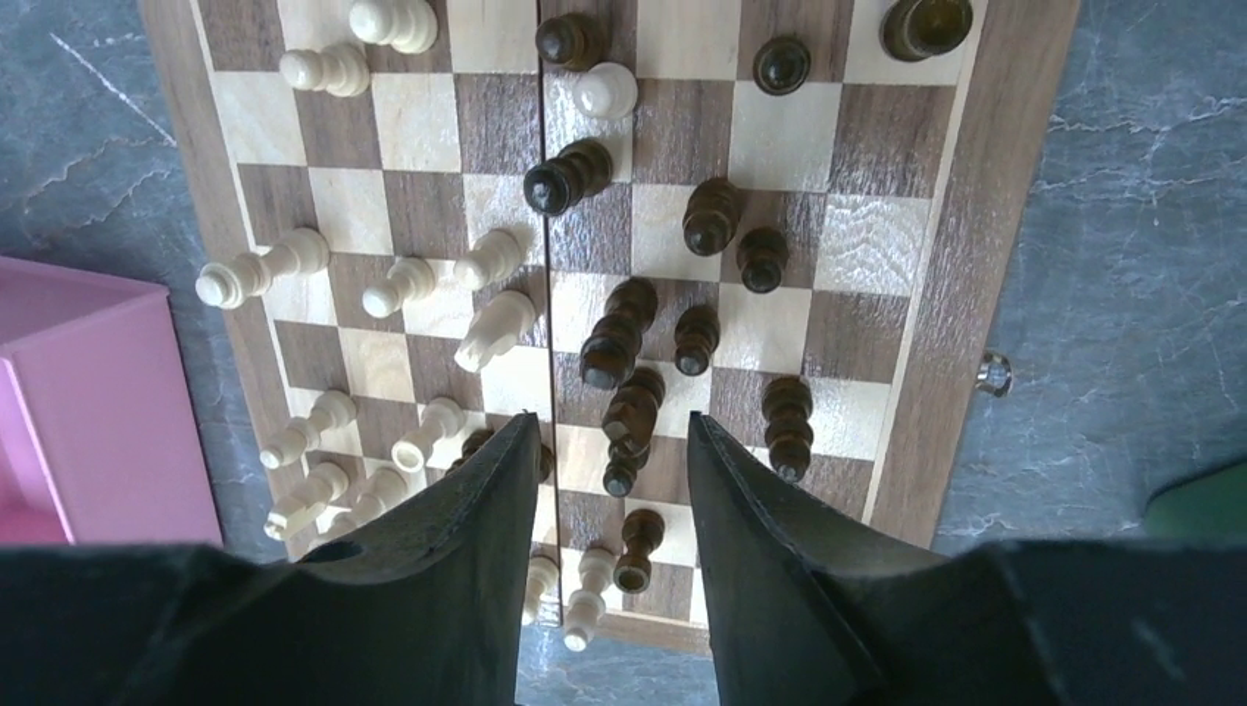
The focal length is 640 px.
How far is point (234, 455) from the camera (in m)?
0.329
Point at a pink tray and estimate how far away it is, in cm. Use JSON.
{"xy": [102, 455], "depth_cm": 27.3}
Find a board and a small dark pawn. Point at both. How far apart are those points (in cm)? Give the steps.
Board: at (881, 162), depth ≈ 18.3 cm
Small dark pawn: at (569, 177), depth ≈ 16.3 cm
Gap across the image ≈ 8.9 cm
Depth gap = 18.3 - 16.3 = 2.0 cm
Straight-line distance = √(gap across the image² + depth gap²) = √(8.9² + 2.0²) = 9.1 cm
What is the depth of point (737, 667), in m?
0.087
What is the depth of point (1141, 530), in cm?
23.8
